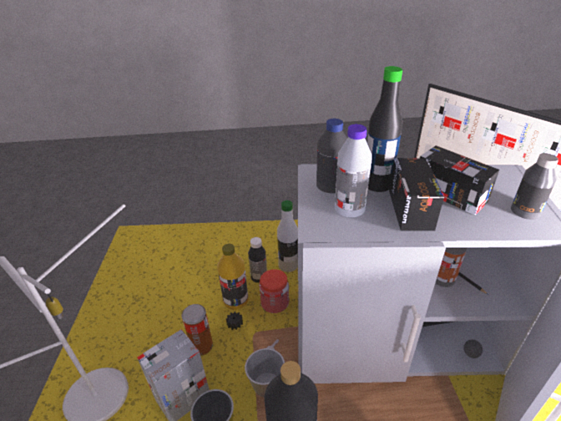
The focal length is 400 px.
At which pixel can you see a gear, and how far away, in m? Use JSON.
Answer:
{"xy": [235, 321], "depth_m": 1.038}

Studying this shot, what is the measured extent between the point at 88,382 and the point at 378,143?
30.25 inches

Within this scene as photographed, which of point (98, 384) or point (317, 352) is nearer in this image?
point (317, 352)

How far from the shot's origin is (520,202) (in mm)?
693

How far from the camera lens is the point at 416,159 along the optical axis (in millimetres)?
729

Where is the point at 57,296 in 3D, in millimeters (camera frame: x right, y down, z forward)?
(-1075, 414, 2046)

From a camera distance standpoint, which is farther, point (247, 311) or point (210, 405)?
point (247, 311)

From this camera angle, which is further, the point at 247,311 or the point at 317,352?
the point at 247,311

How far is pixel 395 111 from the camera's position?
687 mm

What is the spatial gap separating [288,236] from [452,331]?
49.0 centimetres

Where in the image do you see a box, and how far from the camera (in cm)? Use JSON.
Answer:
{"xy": [174, 374], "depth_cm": 79.2}

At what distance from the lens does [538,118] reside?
95.1 cm

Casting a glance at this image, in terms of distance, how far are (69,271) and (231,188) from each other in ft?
3.449

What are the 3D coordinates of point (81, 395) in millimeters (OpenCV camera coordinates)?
(-429, 401, 913)

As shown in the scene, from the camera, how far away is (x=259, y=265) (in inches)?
44.29

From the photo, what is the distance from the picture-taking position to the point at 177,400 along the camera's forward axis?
0.836 meters

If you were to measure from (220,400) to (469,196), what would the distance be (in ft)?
2.063

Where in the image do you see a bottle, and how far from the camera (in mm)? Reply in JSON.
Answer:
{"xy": [329, 155], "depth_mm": 731}

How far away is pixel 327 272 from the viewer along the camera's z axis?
0.692 m

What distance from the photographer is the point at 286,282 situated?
1041mm
